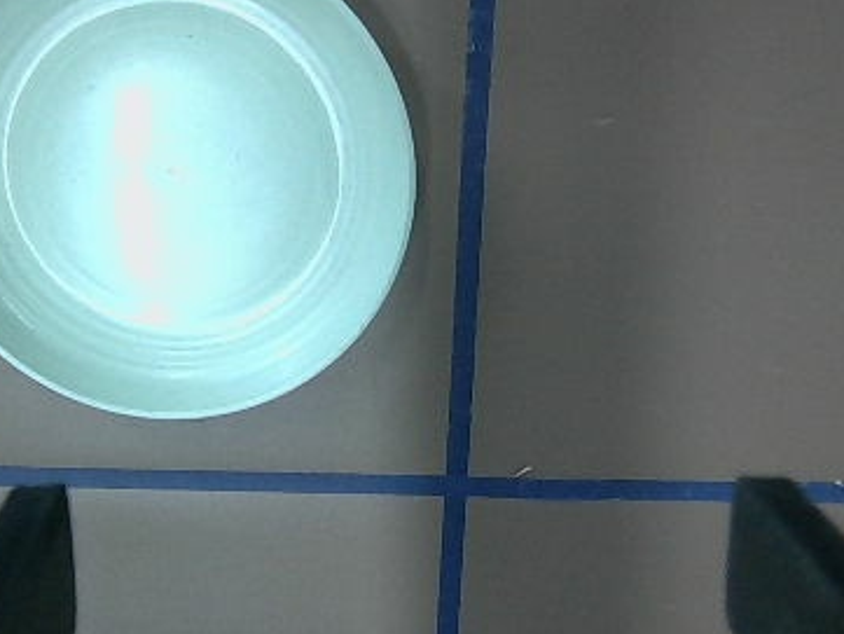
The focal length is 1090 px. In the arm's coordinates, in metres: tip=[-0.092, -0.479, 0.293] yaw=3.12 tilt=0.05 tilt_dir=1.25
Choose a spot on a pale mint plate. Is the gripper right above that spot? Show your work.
Pale mint plate: at (164, 160)
Going straight down, the gripper lands at: (376, 154)
Offset right in the image ≈ -0.085 m
Offset up in the image ≈ -0.004 m
Image right, in the arm's axes = (cos(yaw), sin(yaw)) = (cos(3.12), sin(3.12)) = (-1.000, 0.022)
Image up, in the arm's axes = (-sin(yaw), cos(yaw)) = (-0.022, -1.000)
Move = offset right × image right + offset up × image up = -0.085 × (-1.000, 0.022) + (-0.004) × (-0.022, -1.000) = (0.085, 0.002) m
New position = tip + move = (-0.092, -0.479) + (0.085, 0.002) = (-0.007, -0.477) m
Length of the move = √(0.085² + 0.002²) = 0.085 m
Lined up (within 0.02 m)? 0.085 ≥ 0.02, so no
